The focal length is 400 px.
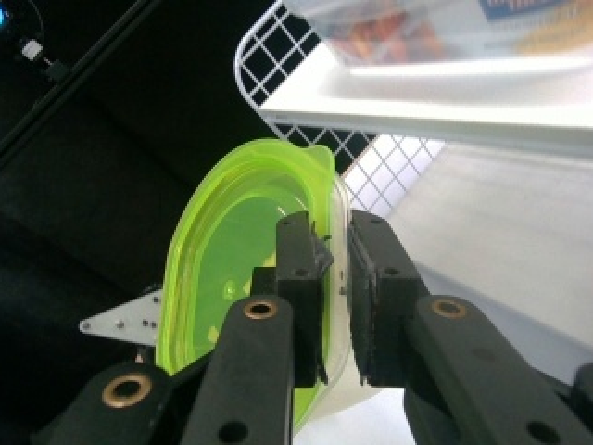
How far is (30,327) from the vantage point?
110.7 cm

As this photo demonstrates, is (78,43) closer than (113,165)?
Yes

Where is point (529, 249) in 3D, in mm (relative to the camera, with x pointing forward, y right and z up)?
(314, 181, -21)

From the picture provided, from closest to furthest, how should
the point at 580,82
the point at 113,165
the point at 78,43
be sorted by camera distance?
the point at 580,82 < the point at 78,43 < the point at 113,165

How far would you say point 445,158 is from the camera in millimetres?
447

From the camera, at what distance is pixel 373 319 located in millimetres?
78

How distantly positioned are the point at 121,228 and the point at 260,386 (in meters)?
1.229

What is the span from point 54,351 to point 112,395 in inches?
52.48

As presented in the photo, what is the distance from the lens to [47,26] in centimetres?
95.5

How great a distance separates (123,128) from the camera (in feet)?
3.707

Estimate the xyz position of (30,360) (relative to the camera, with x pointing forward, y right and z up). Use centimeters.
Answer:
(112.6, -75.2, -39.1)

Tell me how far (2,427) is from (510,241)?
1.417 metres

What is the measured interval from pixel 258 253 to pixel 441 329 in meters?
0.131

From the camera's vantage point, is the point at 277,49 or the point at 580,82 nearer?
the point at 580,82

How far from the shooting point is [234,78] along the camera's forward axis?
120.7 centimetres

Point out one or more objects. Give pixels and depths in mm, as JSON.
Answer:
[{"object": "shelf", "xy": [553, 102], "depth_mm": 133}, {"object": "box", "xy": [497, 28], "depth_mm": 146}]

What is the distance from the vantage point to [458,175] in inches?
16.39

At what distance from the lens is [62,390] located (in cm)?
118.3
